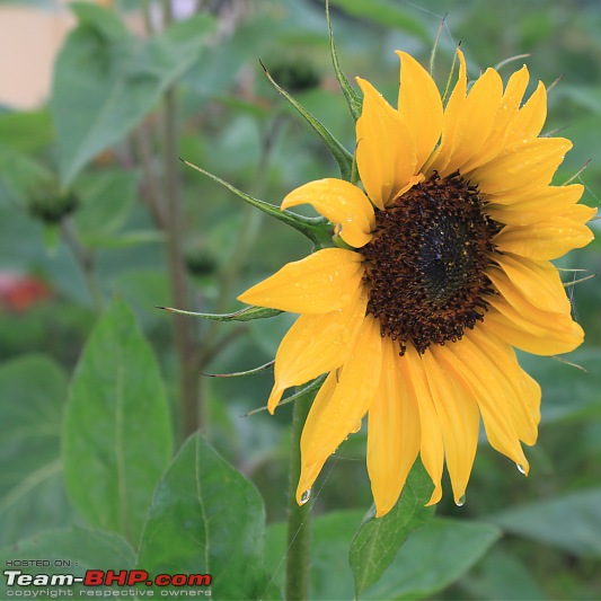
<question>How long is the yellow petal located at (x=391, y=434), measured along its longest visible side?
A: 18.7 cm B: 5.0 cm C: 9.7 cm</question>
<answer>B: 5.0 cm</answer>
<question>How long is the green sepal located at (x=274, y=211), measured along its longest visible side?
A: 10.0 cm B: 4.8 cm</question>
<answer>B: 4.8 cm</answer>
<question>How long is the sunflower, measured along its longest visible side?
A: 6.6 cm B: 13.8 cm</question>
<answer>B: 13.8 cm</answer>
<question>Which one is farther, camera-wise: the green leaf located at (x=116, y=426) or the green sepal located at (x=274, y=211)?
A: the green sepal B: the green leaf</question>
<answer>B: the green leaf</answer>
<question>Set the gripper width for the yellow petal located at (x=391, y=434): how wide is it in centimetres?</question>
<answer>1.5 cm</answer>
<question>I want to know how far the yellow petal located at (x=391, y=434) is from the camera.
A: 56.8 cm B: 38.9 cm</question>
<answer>B: 38.9 cm</answer>
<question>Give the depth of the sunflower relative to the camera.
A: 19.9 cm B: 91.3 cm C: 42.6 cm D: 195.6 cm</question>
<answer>C: 42.6 cm</answer>
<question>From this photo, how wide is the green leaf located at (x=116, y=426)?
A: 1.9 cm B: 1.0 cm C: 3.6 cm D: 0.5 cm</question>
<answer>C: 3.6 cm</answer>
